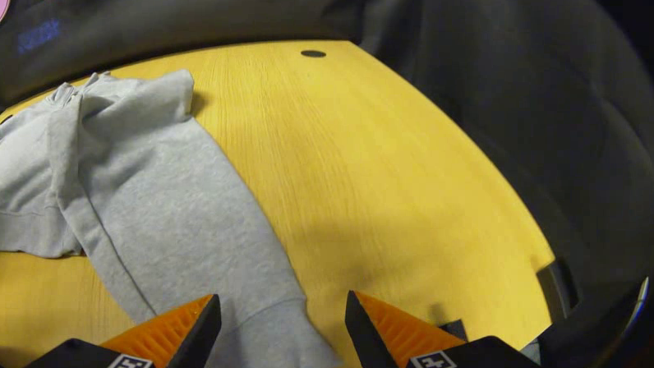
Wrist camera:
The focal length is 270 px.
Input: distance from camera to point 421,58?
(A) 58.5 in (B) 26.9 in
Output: (B) 26.9 in
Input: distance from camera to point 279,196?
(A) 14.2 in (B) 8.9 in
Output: (B) 8.9 in
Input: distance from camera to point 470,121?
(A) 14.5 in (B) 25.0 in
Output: (B) 25.0 in
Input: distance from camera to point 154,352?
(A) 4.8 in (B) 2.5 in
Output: (B) 2.5 in
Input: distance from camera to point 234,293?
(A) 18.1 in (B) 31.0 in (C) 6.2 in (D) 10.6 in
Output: (C) 6.2 in
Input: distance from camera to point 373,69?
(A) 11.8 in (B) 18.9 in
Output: (B) 18.9 in
